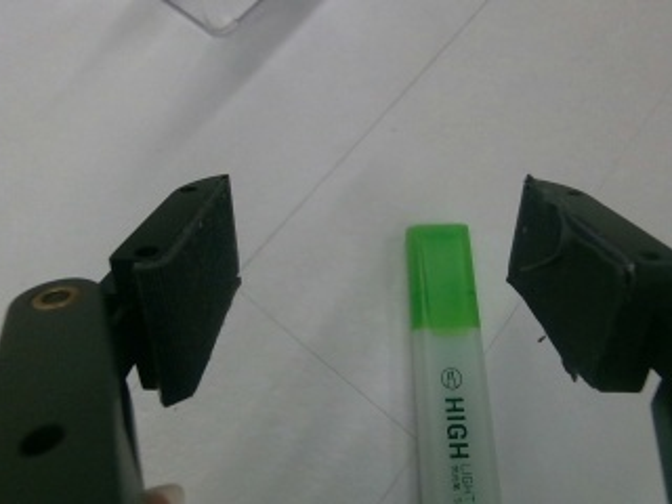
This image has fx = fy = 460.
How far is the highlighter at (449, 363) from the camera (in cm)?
15.5
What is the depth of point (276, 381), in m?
0.168
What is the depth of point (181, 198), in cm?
9.6
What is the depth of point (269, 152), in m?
0.198
